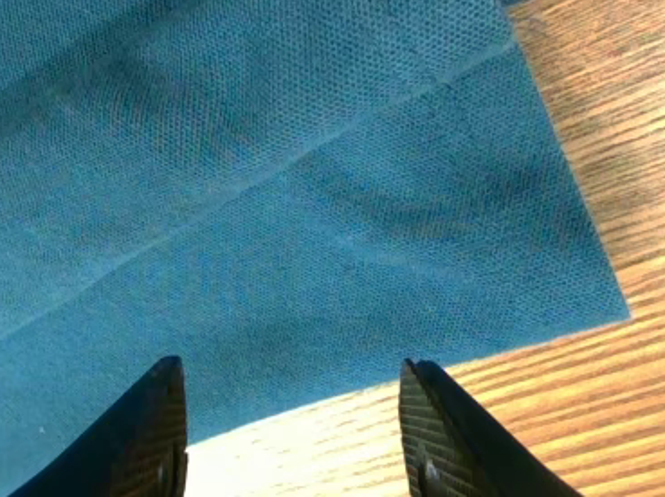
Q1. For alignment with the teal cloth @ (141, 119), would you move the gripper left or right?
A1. left

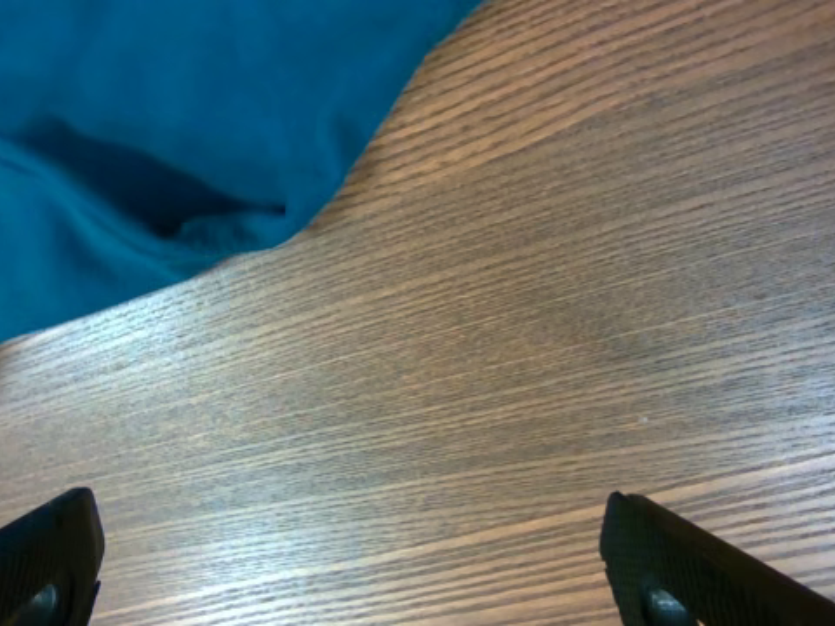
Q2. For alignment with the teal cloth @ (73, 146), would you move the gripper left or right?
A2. left

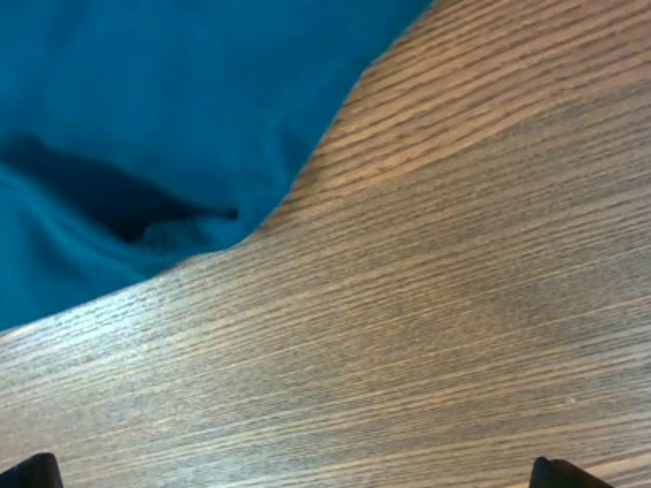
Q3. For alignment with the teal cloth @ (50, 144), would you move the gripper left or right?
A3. left

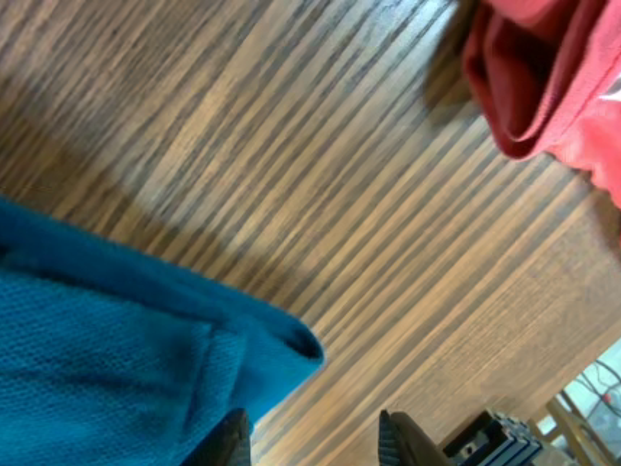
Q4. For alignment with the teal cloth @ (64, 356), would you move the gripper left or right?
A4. left

